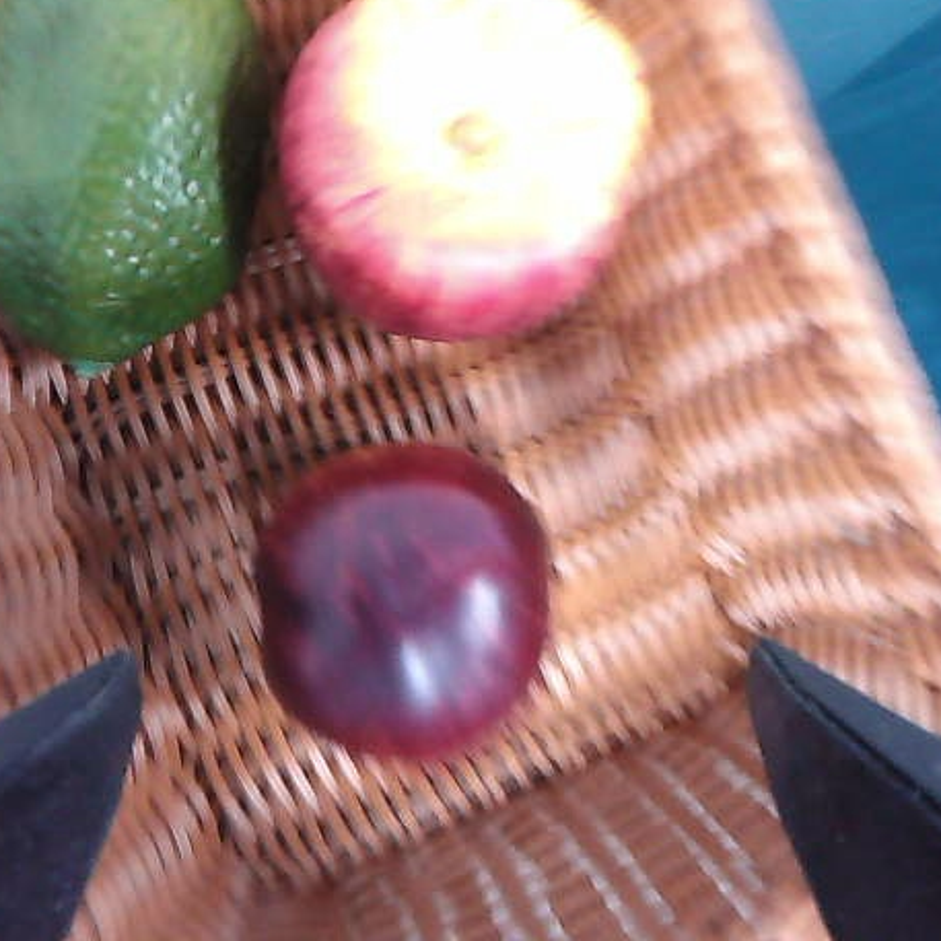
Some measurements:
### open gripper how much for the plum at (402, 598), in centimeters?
Roughly 5.3 cm.

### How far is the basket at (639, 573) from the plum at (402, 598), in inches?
Looks like 3.5 in.

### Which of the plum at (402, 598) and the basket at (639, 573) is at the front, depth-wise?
Looks like the plum.

